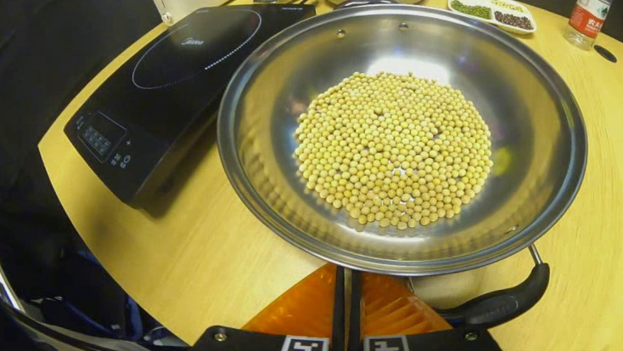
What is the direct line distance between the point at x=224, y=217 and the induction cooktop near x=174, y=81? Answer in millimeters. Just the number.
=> 189
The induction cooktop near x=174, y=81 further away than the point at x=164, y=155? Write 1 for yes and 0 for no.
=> 1
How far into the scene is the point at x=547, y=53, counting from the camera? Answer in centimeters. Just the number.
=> 26.1
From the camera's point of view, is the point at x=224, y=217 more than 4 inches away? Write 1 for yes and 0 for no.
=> 1
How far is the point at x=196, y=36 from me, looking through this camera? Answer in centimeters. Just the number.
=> 33.1
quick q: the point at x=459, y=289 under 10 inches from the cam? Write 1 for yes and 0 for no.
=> 1
